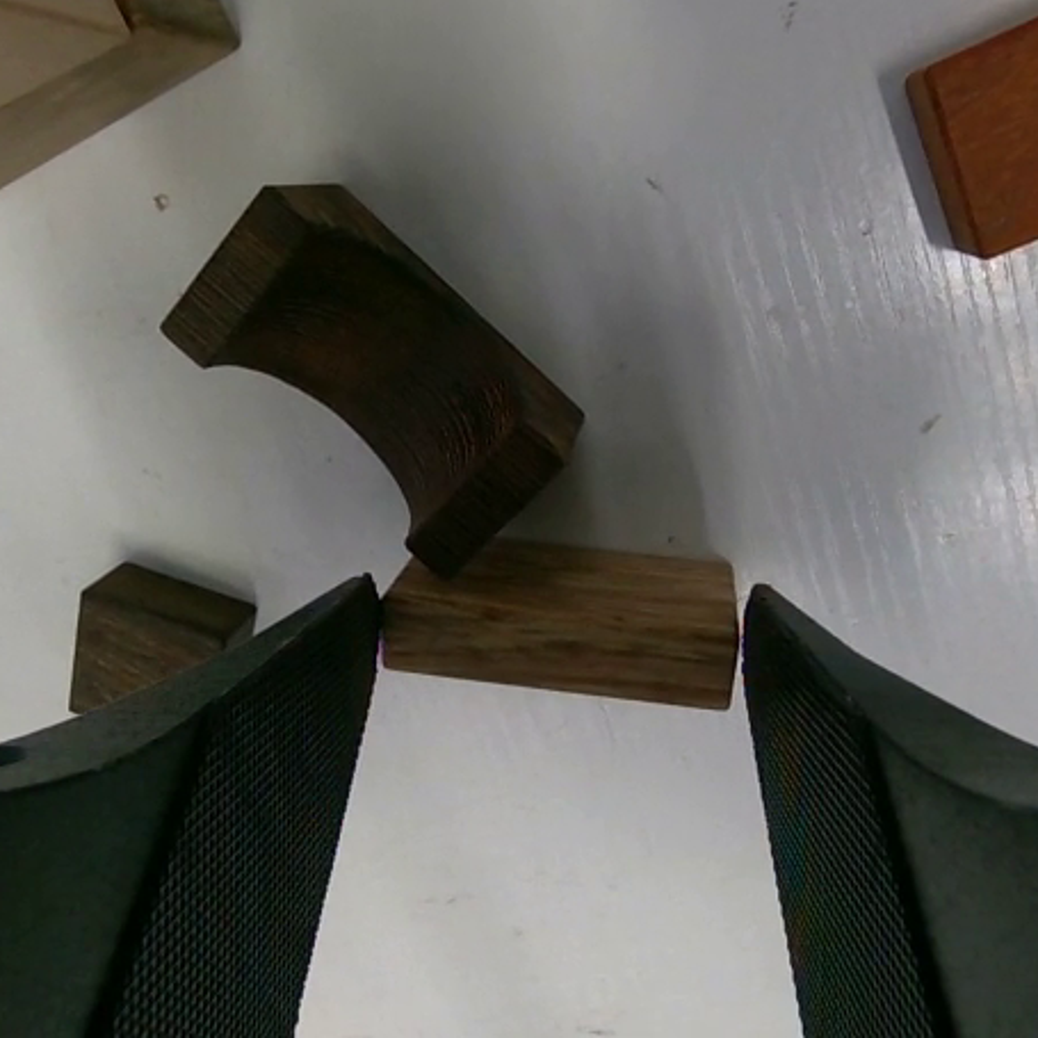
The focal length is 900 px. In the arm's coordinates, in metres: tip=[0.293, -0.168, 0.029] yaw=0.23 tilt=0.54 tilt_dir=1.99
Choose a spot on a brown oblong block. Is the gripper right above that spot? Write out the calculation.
Brown oblong block: pixel (562, 623)
Spot straight below the gripper: (556, 602)
Offset right in the picture ≈ 0.002 m
Offset up in the picture ≈ 0.000 m
Picture right, in the arm's axes = (cos(yaw), sin(yaw)) = (cos(0.23), sin(0.23)) = (0.974, 0.228)
Picture up, in the arm's axes = (-sin(yaw), cos(yaw)) = (-0.228, 0.974)
Move = offset right * picture right + offset up * picture up = 0.002 * (0.974, 0.228) + 0.000 * (-0.228, 0.974) = (0.002, 0.000) m
Goal = tip + move = (0.293, -0.168) + (0.002, 0.000) = (0.295, -0.168) m
Length of the move = sqrt(0.002^2 + 0.000^2) = 0.002 m
Lined up (within 0.02 m)? 0.002 < 0.02, so yes
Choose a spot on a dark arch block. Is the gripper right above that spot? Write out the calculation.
Dark arch block: pixel (379, 363)
Spot straight below the gripper: (556, 602)
Offset right in the picture ≈ -0.034 m
Offset up in the picture ≈ 0.037 m
Picture right, in the arm's axes = (cos(yaw), sin(yaw)) = (cos(0.23), sin(0.23)) = (0.974, 0.228)
Picture up, in the arm's axes = (-sin(yaw), cos(yaw)) = (-0.228, 0.974)
Move = offset right * picture right + offset up * picture up = -0.034 * (0.974, 0.228) + 0.037 * (-0.228, 0.974) = (-0.042, 0.028) m
Goal = tip + move = (0.293, -0.168) + (-0.042, 0.028) = (0.251, -0.140) m
Length of the move = sqrt((-0.042)^2 + 0.028^2) = 0.050 m
Lined up (within 0.02 m)? 0.050 >= 0.02, so no
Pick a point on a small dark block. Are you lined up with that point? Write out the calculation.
Small dark block: pixel (151, 635)
Spot straight below the gripper: (556, 602)
Offset right in the picture ≈ -0.081 m
Offset up in the picture ≈ -0.017 m
Picture right, in the arm's axes = (cos(yaw), sin(yaw)) = (cos(0.23), sin(0.23)) = (0.974, 0.228)
Picture up, in the arm's axes = (-sin(yaw), cos(yaw)) = (-0.228, 0.974)
Move = offset right * picture right + offset up * picture up = -0.081 * (0.974, 0.228) + (-0.017) * (-0.228, 0.974) = (-0.075, -0.035) m
Goal = tip + move = (0.293, -0.168) + (-0.075, -0.035) = (0.218, -0.203) m
Length of the move = sqrt((-0.075)^2 + (-0.035)^2) = 0.083 m
Lined up (within 0.02 m)? 0.083 >= 0.02, so no
